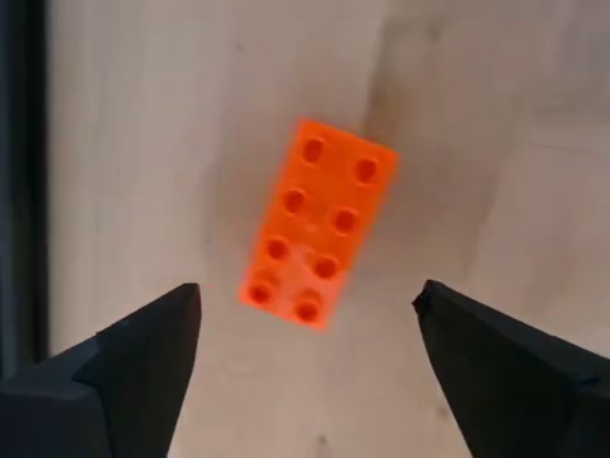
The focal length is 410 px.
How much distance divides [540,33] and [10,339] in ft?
0.641

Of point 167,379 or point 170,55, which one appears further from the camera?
point 170,55

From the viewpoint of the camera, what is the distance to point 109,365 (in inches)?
2.39

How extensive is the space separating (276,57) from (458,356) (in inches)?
3.68

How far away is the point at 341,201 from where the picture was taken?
0.364 ft

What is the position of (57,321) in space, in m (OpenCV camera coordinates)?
(-0.094, 0.035, 0.150)

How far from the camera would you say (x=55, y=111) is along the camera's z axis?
12.8 cm

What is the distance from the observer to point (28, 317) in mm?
145

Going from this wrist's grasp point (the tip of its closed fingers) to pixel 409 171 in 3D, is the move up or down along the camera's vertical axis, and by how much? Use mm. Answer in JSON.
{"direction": "up", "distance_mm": 38}

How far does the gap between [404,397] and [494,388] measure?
7.6 centimetres

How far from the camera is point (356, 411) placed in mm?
153

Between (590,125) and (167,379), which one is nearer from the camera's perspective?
(167,379)

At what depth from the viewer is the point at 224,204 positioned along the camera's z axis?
0.439ft

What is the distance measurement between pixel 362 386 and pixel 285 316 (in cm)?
4.9

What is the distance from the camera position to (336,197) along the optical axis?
0.111m

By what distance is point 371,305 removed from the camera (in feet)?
0.462

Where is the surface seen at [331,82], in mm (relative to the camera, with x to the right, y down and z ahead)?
(7, -43, 122)

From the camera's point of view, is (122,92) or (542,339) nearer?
(542,339)

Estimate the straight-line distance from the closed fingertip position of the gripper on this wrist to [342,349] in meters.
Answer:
0.044

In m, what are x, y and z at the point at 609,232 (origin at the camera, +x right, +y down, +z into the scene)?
(0.091, 0.001, 0.129)

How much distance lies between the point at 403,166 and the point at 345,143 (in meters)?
0.028

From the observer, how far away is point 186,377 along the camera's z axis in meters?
0.089

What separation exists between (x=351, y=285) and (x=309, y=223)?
0.036 meters

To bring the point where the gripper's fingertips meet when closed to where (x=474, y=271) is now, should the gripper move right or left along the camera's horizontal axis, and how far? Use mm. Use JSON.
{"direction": "right", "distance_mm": 51}

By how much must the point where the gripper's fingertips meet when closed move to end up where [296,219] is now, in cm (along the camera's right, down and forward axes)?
(-0.5, -2.3, 0.3)
